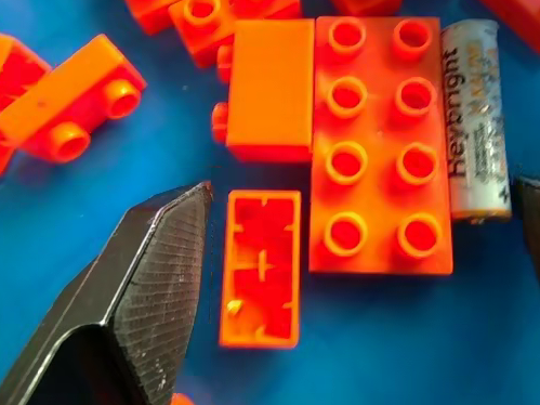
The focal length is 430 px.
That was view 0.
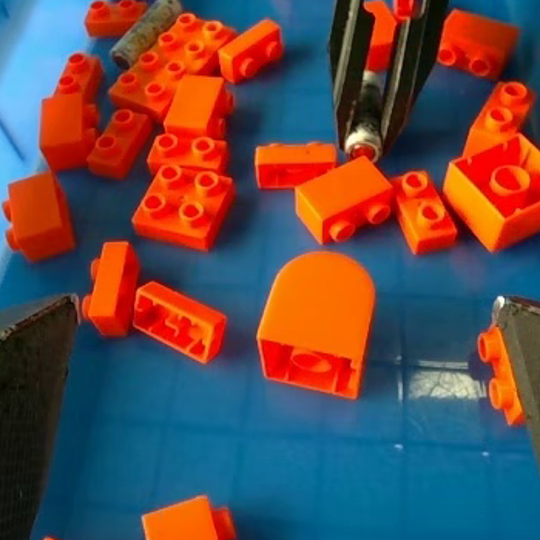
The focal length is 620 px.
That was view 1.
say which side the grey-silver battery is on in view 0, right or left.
right

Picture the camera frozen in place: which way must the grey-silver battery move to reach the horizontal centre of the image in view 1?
right

